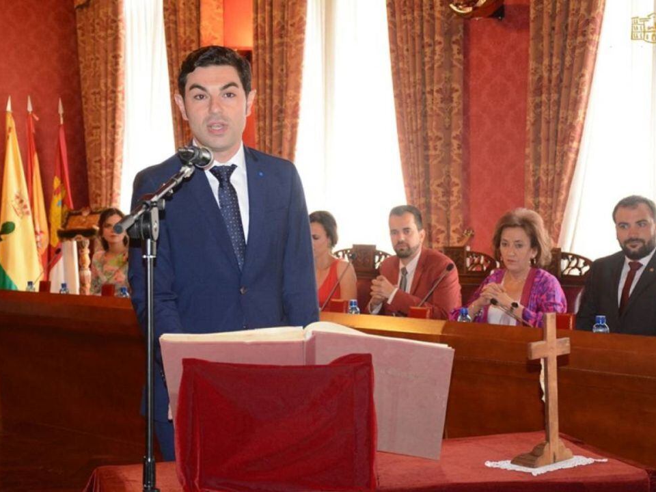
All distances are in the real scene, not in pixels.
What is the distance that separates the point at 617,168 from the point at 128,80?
16.4ft

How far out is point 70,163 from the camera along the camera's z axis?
30.2 ft

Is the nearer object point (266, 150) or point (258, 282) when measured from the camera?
point (258, 282)

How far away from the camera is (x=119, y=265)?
6.00 m

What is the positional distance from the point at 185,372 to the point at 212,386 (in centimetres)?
5

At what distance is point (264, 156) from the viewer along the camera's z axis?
84.6 inches

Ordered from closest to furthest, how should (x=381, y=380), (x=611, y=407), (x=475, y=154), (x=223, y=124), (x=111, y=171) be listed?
1. (x=381, y=380)
2. (x=223, y=124)
3. (x=611, y=407)
4. (x=475, y=154)
5. (x=111, y=171)

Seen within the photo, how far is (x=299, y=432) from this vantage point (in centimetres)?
154

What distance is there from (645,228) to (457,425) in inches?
58.5

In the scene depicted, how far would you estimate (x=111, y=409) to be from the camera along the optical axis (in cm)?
462

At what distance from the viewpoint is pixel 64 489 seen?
4.09 meters

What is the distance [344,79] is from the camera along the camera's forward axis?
24.7 ft

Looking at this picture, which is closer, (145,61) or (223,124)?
(223,124)

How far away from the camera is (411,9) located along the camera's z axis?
6789 millimetres

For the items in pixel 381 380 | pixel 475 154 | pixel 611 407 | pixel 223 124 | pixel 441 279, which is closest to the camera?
pixel 381 380

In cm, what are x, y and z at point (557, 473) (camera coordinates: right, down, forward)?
(46, 45, 183)

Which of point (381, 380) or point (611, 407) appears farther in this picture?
point (611, 407)

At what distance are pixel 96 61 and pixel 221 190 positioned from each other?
736 centimetres

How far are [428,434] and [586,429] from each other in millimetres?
1261

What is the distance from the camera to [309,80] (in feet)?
25.2

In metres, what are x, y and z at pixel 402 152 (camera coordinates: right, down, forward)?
(0.56, -0.71, 6.90)

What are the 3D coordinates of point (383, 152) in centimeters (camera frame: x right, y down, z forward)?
(44, -74, 732)

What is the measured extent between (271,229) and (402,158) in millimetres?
4932
